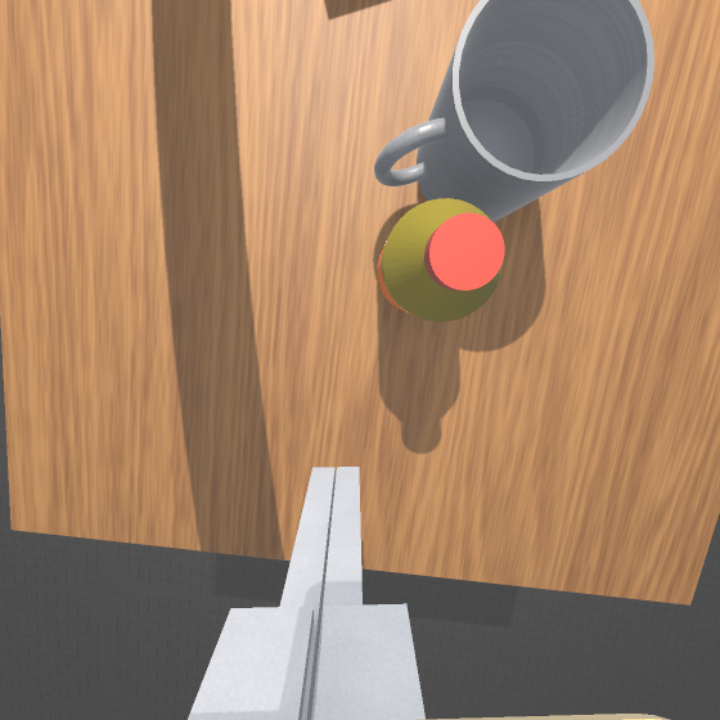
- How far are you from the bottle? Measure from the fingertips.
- Approximately 11.4 centimetres.
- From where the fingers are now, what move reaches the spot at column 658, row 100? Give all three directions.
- 23.0 centimetres to the right, 22.7 centimetres up and 13.4 centimetres forward to reach the spot at column 658, row 100.
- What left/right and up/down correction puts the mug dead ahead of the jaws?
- It needs 12.7 centimetres to the right and 21.7 centimetres up.
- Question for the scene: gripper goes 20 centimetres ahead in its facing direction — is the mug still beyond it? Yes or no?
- no
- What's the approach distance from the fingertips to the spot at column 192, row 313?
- About 14.0 centimetres along the axis.
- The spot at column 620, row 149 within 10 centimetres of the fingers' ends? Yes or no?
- no
